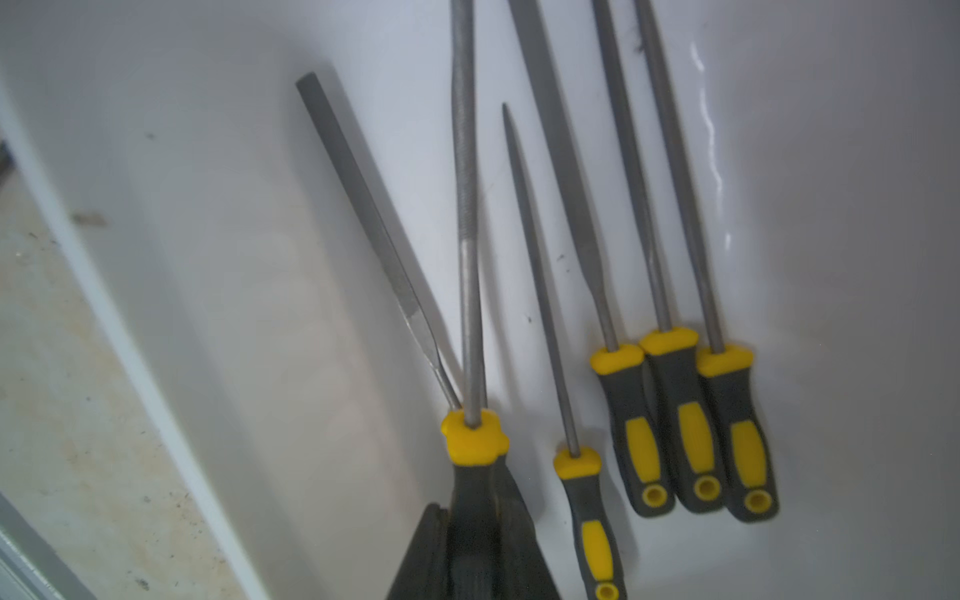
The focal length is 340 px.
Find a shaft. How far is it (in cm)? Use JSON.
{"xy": [508, 119], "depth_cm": 10.8}
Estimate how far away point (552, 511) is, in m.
0.137
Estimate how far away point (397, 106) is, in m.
0.111
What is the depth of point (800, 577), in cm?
11.9
